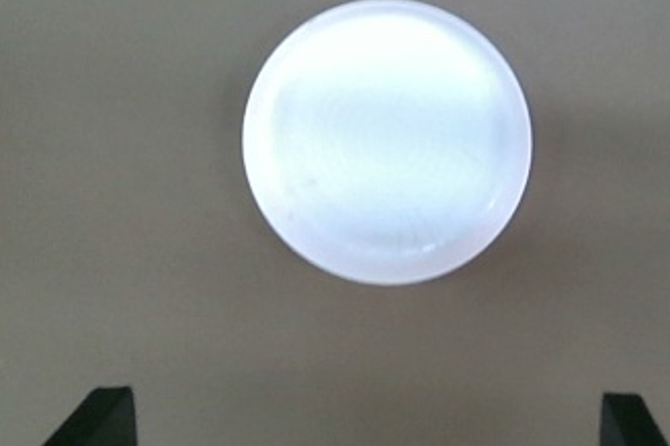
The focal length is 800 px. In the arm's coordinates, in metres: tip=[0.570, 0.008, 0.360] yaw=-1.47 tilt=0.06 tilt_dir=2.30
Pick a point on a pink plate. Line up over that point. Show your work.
Pink plate: pixel (388, 142)
Going straight down, the gripper lands at: (430, 133)
Error right in the image ~ -0.028 m
Error up in the image ~ -0.005 m
Image right, in the arm's axes = (cos(yaw), sin(yaw)) = (cos(-1.47), sin(-1.47)) = (0.101, -0.995)
Image up, in the arm's axes = (-sin(yaw), cos(yaw)) = (0.995, 0.101)
Move = error right * image right + error up * image up = -0.028 * (0.101, -0.995) + (-0.005) * (0.995, 0.101) = (-0.008, 0.027) m
New position = tip + move = (0.570, 0.008) + (-0.008, 0.027) = (0.562, 0.035) m
Length of the move = sqrt((-0.008)**2 + 0.027**2) = 0.028 m
Lined up to begin with (within 0.02 m)? 0.028 >= 0.02, so no
